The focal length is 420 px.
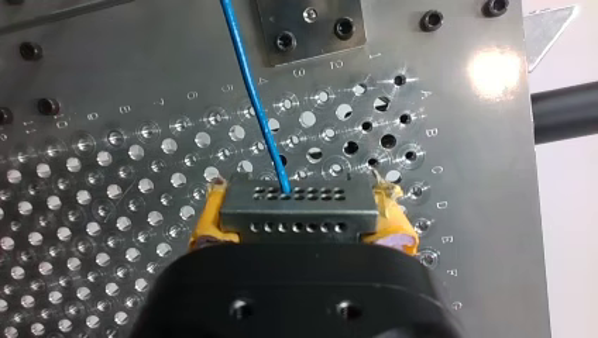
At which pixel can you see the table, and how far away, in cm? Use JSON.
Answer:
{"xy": [106, 211], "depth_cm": 25.8}

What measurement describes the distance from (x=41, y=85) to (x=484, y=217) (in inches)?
10.55

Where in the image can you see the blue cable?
[255, 99]

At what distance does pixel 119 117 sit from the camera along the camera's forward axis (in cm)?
24.4

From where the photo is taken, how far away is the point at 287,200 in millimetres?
117

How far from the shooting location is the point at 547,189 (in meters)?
0.266

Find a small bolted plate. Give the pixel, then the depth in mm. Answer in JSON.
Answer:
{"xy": [310, 21], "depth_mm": 218}

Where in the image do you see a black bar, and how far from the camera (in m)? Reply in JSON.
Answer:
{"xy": [564, 114], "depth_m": 0.251}

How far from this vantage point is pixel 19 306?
277 mm

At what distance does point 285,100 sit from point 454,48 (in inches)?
3.69

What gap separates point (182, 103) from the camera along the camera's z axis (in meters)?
0.239

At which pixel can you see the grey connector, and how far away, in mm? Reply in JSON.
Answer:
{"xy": [296, 202], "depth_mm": 116}

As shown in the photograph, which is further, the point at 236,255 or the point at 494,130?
the point at 494,130

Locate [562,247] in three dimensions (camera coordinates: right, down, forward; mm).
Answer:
(167, 42, 272)

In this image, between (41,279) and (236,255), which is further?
(41,279)

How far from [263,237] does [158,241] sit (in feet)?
0.543

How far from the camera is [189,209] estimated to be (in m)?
0.253

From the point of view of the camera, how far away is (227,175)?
0.247 m

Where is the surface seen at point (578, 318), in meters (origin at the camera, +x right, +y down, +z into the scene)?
(0.183, 0.091, 0.279)

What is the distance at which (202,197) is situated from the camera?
250 millimetres

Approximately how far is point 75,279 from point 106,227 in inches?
1.69
